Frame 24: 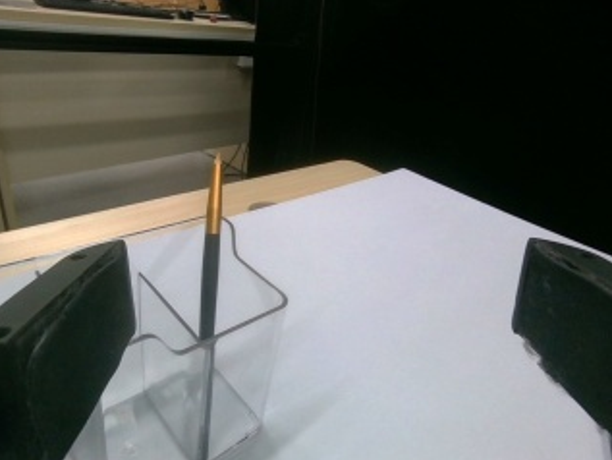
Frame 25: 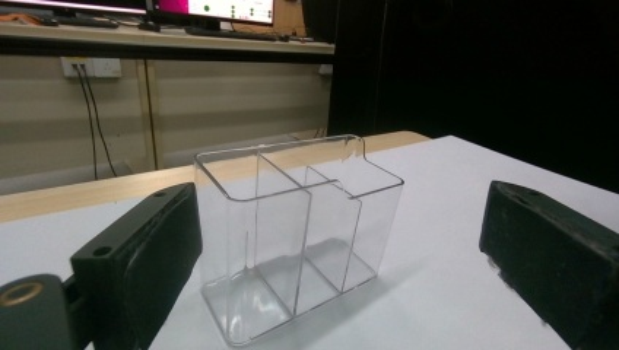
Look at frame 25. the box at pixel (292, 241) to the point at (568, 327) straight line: 12.6cm
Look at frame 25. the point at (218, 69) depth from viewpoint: 145.7cm
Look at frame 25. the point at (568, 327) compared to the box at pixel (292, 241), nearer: The point at (568, 327)
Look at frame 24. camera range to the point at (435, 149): 131.3cm
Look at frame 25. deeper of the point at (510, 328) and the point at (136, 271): The point at (510, 328)
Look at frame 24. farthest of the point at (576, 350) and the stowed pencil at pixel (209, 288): The stowed pencil at pixel (209, 288)
